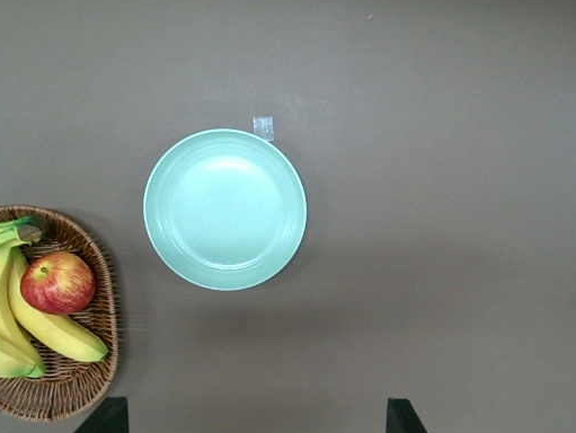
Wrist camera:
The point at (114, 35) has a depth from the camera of 21.3 inches.
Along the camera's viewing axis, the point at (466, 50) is 21.8 inches out.
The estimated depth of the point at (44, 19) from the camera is 21.1 inches.
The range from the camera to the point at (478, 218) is 22.6 inches.
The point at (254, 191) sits 21.8 inches from the camera.
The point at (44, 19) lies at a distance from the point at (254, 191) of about 12.8 inches.
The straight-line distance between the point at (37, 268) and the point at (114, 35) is 11.6 inches.
